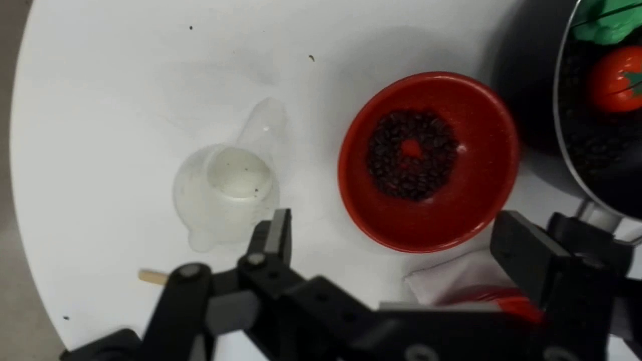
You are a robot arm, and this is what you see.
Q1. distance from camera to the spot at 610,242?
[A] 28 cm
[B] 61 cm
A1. A

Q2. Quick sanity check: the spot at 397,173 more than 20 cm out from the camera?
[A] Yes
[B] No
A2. A

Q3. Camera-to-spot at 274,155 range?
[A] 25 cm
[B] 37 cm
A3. B

